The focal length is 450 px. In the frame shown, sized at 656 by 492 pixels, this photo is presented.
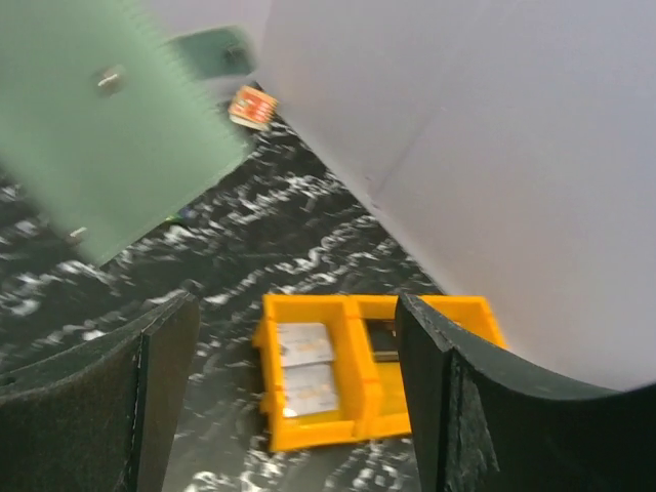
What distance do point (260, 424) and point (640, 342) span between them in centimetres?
53.6

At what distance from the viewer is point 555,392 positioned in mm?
64

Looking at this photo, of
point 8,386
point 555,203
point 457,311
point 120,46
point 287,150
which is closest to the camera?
point 8,386

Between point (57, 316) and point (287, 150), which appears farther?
point (287, 150)

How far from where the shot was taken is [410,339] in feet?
0.421

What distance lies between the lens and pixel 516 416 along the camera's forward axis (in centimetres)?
6.3

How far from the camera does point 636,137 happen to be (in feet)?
1.804

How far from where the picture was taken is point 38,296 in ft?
1.762

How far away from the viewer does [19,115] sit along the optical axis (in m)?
0.155

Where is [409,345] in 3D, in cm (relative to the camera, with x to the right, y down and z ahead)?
(2.4, 2.9, 13.1)

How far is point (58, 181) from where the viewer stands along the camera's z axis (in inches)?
6.54

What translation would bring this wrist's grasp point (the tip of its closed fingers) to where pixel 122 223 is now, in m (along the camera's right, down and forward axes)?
(-0.071, -0.028, 0.026)

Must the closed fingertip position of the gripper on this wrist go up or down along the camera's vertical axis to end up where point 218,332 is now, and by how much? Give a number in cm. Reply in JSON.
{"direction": "down", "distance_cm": 9.8}

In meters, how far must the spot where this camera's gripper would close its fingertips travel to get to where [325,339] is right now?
0.486

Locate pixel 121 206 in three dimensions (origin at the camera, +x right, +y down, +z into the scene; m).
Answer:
(-0.081, -0.015, 0.172)

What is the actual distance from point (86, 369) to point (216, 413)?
49.3 centimetres

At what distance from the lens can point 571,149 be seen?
0.602 meters

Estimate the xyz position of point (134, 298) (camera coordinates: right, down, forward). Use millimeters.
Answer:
(-256, 70, 581)

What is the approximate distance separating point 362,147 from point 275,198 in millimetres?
198

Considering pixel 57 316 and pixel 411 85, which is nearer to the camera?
pixel 57 316

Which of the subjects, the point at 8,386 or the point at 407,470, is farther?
the point at 407,470

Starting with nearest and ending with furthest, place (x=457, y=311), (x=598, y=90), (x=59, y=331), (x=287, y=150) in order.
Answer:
(x=59, y=331) → (x=598, y=90) → (x=457, y=311) → (x=287, y=150)

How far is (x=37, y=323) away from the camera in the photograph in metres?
0.518

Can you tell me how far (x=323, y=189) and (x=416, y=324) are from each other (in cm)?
74.1

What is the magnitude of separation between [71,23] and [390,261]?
0.683 metres

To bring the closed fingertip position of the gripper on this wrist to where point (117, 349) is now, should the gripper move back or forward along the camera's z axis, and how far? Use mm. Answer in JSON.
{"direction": "back", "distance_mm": 57}

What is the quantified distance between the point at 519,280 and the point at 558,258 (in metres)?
0.073
